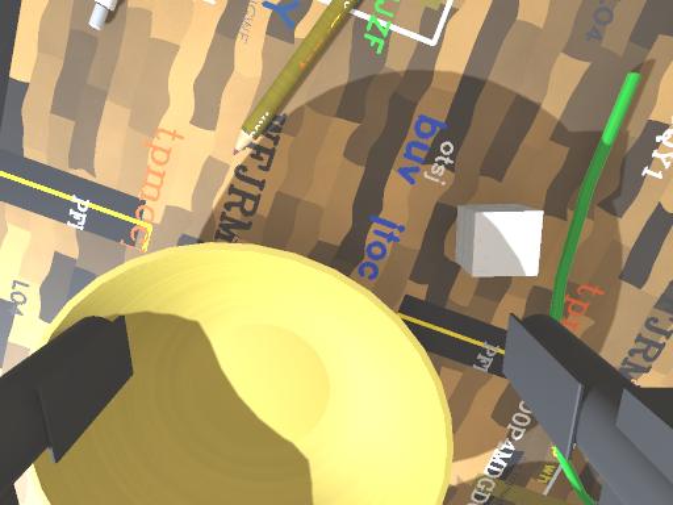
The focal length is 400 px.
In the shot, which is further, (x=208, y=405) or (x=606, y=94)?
(x=208, y=405)

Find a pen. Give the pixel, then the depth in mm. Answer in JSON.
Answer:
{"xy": [293, 71], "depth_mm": 190}

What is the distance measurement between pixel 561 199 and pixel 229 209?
174mm

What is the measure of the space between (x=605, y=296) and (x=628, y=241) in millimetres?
32

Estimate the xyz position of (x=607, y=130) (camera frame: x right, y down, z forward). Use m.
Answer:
(0.132, -0.059, 0.197)

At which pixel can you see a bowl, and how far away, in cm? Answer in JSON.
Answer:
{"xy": [254, 389], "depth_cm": 23.4}

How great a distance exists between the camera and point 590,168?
0.663 feet

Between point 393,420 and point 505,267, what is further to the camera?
point 393,420

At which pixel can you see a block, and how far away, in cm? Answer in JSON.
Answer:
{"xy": [498, 240], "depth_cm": 18.5}

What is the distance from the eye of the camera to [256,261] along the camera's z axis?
0.599 feet

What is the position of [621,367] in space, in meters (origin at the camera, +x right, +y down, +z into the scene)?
(0.162, 0.065, 0.230)

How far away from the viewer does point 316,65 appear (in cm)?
19.8

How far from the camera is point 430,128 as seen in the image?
0.667 ft

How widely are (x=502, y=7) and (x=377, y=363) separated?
0.183 m

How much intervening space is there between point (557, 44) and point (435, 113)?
2.54 inches

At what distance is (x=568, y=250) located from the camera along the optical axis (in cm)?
21.0

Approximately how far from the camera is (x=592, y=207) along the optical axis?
210 mm

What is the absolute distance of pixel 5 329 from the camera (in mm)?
234

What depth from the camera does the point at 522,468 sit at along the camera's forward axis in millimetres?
246

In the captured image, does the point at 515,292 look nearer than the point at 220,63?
No
